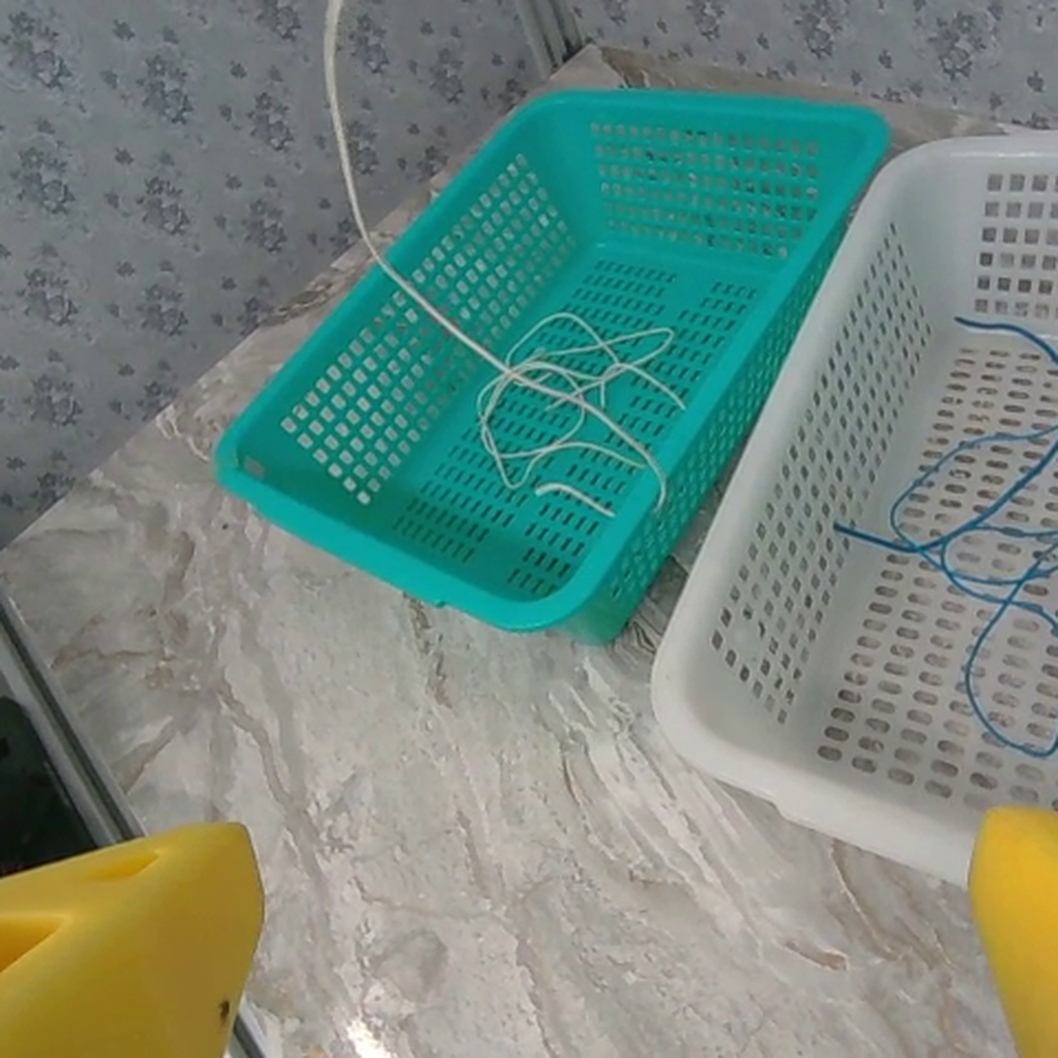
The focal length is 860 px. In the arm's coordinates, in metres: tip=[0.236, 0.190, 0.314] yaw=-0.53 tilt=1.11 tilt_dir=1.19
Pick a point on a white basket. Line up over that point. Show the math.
White basket: at (779, 662)
Going straight down, the gripper lands: below the image
Error right in the image ≈ 0.003 m
Error up in the image ≈ 0.153 m
Image right, in the arm's axes = (cos(yaw), sin(yaw)) = (cos(-0.53), sin(-0.53)) = (0.863, -0.506)
Image up, in the arm's axes = (-sin(yaw), cos(yaw)) = (0.506, 0.863)
Move = error right × image right + error up × image up = 0.003 × (0.863, -0.506) + 0.153 × (0.506, 0.863) = (0.080, 0.131) m
New position = tip + move = (0.236, 0.190) + (0.080, 0.131) = (0.316, 0.321) m
Length of the move = √(0.080² + 0.131²) = 0.153 m
Lined up before moving (within 0.02 m)? 0.153 ≥ 0.02, so no
